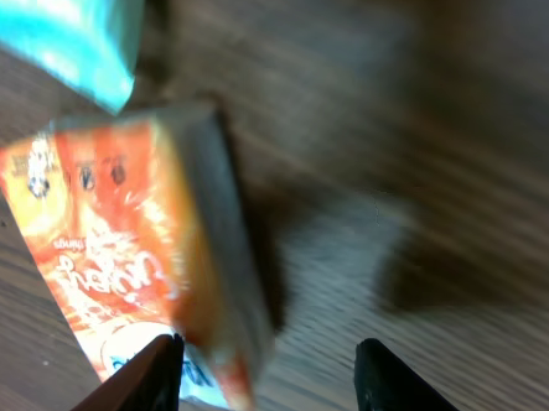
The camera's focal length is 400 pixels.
The surface at column 305, row 105 and the orange packet at column 114, row 237 are 5.0 cm apart.
The teal pack at column 52, row 25 and the tabletop at column 474, row 136 are 8.3 cm apart.
The surface at column 305, row 57 and the surface at column 104, row 51 are 3.9 cm apart.
